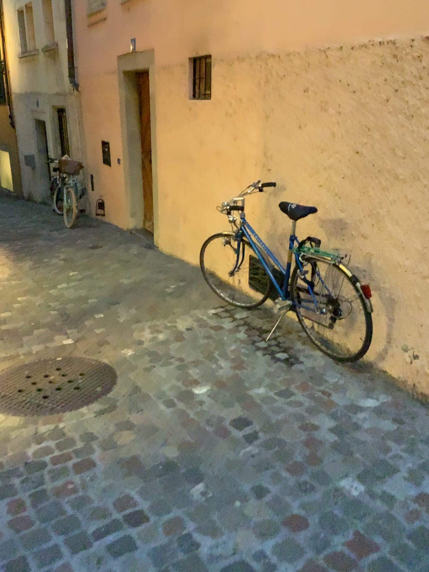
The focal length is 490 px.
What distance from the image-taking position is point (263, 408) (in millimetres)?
2536

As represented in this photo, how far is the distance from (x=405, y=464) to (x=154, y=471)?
105cm

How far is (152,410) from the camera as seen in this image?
2.52 meters

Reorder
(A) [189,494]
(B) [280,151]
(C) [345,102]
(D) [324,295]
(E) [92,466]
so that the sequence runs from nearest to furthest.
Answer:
(A) [189,494] → (E) [92,466] → (C) [345,102] → (D) [324,295] → (B) [280,151]

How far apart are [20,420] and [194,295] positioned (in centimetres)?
214

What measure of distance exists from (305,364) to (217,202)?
1982mm

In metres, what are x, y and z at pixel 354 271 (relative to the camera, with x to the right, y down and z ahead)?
(0.85, -0.09, 3.00)

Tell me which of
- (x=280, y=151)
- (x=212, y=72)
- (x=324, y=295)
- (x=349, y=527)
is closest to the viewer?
(x=349, y=527)

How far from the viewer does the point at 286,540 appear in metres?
1.69

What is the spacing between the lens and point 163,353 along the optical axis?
322cm

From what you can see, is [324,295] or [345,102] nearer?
[345,102]

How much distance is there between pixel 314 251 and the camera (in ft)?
9.50

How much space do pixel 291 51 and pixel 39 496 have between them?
116 inches

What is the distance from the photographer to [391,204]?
8.56ft

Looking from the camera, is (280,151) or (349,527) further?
(280,151)

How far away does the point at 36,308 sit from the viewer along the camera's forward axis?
4.04 metres

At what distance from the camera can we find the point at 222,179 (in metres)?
4.35

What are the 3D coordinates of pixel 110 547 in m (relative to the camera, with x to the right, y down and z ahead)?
(-0.34, 0.86, 1.64)

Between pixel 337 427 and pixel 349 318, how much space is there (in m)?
0.85

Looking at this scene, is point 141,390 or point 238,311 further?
point 238,311

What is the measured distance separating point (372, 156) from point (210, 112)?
209 cm

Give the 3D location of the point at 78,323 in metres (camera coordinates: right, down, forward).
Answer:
(-1.03, 0.28, 3.74)

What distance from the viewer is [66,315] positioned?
389 cm
